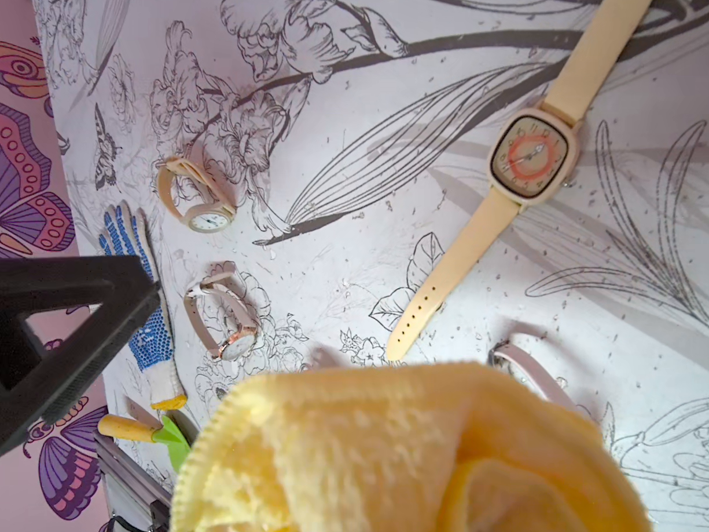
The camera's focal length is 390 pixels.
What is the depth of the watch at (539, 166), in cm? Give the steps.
Real size ≈ 3.3 cm
Edges: (496, 143), (565, 181)
Size in pixels = √((565 - 496)² + (181 - 143)²) = 79 px
Distance = focal length · real size / size in pixels = 390 · 3.3 / 79 = 16.3 cm
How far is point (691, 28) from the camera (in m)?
0.134
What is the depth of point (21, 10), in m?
0.516
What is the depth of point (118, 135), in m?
0.400
